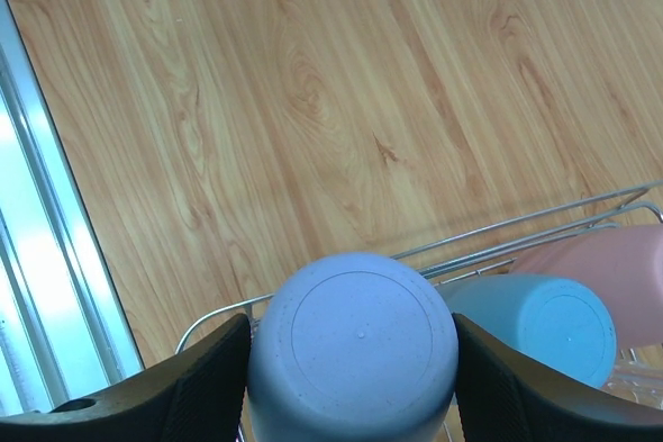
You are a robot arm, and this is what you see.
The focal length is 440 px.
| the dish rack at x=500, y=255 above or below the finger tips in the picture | above |
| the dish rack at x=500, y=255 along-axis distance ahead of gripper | 5 inches |
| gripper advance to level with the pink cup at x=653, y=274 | 2 inches |
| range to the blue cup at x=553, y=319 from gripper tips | 4 inches |
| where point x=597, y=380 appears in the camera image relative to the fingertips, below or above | below |
